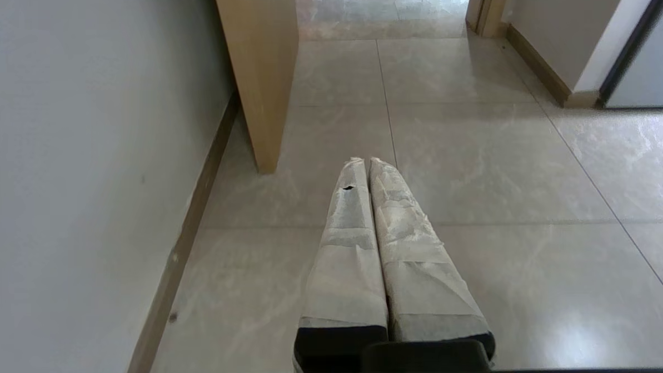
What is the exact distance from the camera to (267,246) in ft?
3.279

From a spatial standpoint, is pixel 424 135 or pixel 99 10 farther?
pixel 424 135

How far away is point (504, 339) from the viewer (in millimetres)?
801

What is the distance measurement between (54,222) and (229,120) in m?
0.884

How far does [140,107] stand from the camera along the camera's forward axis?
778mm

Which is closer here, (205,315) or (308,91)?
(205,315)

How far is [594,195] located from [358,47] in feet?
4.059

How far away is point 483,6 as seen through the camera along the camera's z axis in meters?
1.810

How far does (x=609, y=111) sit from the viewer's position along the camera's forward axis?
4.571 ft

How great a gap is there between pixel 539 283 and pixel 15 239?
1.039 meters

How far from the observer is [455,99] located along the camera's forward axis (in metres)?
1.482

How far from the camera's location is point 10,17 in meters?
0.473

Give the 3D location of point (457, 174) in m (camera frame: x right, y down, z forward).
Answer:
(0.406, -0.037, 1.173)

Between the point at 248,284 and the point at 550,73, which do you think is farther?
the point at 550,73

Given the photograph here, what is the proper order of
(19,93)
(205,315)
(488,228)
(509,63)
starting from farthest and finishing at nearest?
(509,63) > (488,228) > (205,315) > (19,93)

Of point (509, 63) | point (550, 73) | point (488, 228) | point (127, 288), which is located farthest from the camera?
point (509, 63)

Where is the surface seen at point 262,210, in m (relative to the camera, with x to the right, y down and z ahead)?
(-0.208, 0.073, 1.092)

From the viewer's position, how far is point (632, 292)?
0.871m

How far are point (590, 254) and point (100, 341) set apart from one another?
3.751ft

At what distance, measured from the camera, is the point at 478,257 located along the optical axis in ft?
3.131

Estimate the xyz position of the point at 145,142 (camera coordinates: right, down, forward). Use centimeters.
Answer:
(-40.9, -9.6, 79.8)

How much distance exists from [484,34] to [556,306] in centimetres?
149.8

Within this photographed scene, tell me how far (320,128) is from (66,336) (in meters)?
0.993
